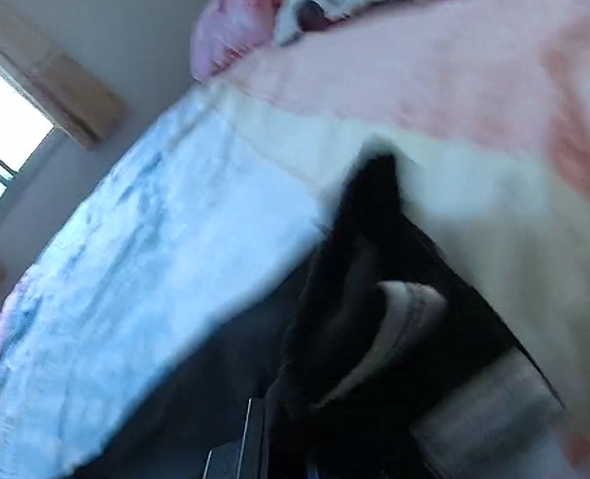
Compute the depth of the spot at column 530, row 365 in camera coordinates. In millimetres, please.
97 mm

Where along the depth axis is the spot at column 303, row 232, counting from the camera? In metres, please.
0.272 m

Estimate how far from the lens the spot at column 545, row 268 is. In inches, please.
4.5 in

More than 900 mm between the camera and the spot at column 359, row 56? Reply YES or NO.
NO

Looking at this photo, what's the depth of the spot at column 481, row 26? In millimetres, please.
298 mm

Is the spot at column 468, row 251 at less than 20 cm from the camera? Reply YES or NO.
YES

